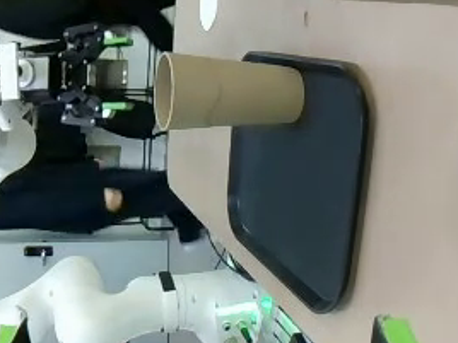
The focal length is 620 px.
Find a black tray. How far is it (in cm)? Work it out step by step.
Pixel: (298, 176)
Edges: (281, 280), (313, 61)
Size in pixels = √((313 - 281)² + (280 - 61)²) = 221 px
Real size ≈ 26.4 cm
Distance = focal length × real size / size in pixels = 620 × 26.4 / 221 = 74.1 cm
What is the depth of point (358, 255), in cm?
58.3
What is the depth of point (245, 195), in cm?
87.0
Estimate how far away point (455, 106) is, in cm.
44.5
